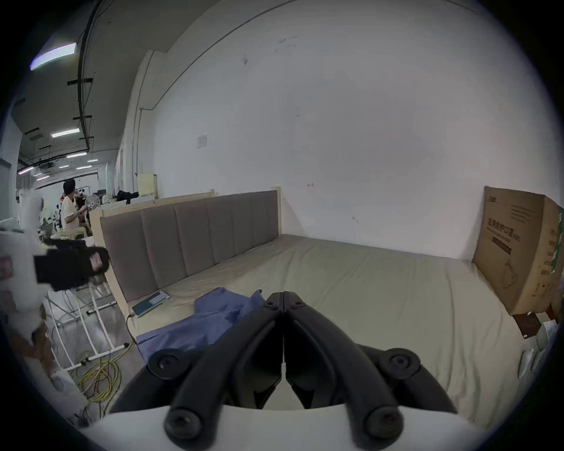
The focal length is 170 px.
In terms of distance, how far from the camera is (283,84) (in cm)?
104.5

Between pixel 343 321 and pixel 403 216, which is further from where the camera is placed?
pixel 403 216

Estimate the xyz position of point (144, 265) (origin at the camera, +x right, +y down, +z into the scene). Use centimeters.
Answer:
(-55.6, 15.9, 51.2)

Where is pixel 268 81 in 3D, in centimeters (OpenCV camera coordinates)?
(-11.9, -126.5, 110.3)

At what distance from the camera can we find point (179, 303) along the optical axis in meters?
0.507

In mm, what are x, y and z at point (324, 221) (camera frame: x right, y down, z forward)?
(302, -33, 1168)

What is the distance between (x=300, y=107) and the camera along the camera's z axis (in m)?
1.037

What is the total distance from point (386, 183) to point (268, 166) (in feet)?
2.950

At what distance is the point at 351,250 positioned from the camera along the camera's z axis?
0.959 m

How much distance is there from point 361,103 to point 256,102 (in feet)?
2.946

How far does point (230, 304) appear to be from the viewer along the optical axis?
49.8 centimetres

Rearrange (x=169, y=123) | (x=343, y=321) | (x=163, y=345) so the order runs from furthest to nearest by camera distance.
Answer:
(x=169, y=123) > (x=343, y=321) > (x=163, y=345)

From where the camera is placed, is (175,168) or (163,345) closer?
(163,345)

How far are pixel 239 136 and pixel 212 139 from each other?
45.8 centimetres

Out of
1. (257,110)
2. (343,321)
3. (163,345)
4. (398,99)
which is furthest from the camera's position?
(257,110)

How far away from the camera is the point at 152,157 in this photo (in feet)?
9.186

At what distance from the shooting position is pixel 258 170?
1373mm

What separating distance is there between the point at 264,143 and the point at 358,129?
752 millimetres

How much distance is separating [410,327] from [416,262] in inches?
20.72

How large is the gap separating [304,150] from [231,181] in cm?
80.3

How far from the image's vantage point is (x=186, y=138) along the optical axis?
1.912 metres

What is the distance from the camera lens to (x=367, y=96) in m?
0.776

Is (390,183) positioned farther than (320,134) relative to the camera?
No
